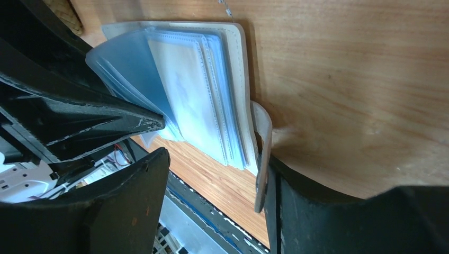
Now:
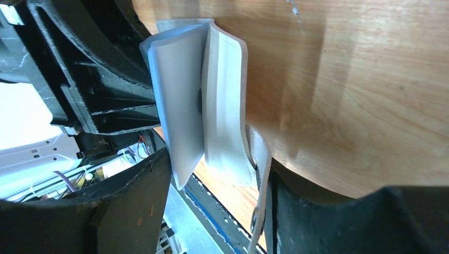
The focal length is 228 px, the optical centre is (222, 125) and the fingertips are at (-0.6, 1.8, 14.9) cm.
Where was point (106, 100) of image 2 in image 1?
[59, 127]
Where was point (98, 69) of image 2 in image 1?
[40, 98]
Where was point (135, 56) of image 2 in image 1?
[80, 71]
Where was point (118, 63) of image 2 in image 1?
[60, 89]
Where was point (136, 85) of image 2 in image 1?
[86, 106]
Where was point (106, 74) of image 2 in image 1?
[50, 102]
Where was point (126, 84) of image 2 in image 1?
[75, 107]
